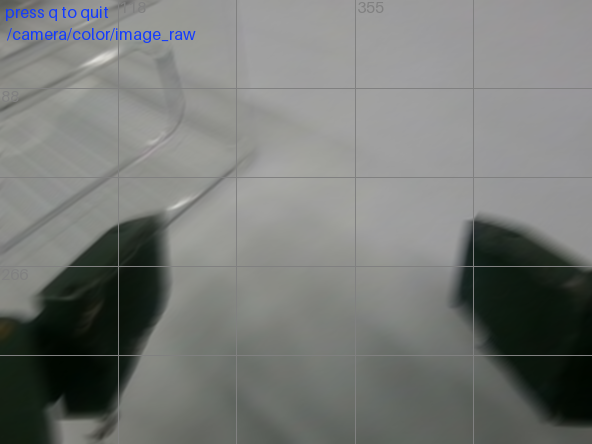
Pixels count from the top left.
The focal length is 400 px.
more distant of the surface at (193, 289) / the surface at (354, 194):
The surface at (354, 194)
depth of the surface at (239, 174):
0.174 meters
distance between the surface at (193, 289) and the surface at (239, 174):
0.058 meters
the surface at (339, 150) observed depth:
0.182 meters
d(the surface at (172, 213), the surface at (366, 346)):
0.090 meters
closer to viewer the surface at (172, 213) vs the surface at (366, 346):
The surface at (366, 346)
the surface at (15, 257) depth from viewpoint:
0.148 meters
